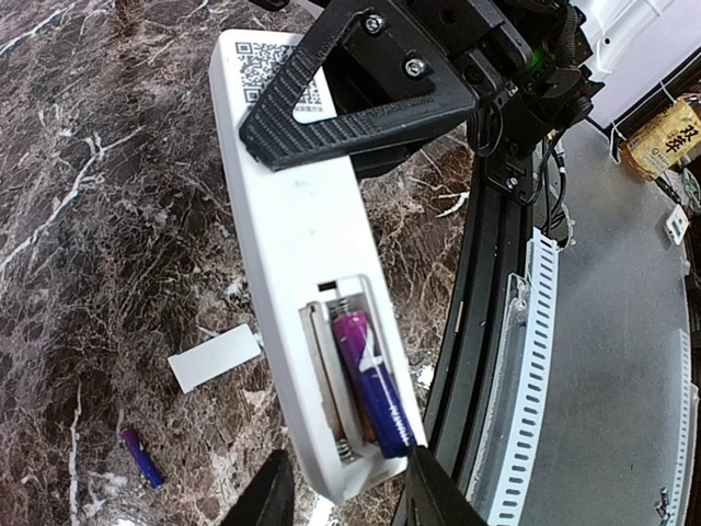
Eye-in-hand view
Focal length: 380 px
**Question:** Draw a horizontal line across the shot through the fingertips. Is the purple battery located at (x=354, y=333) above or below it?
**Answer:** The purple battery located at (x=354, y=333) appears above the fingertips in the shot.

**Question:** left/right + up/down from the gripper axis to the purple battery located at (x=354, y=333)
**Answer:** Go 1 millimeter right and 30 millimeters up.

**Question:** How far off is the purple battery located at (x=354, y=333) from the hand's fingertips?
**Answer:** I'd put it at 36 millimeters.

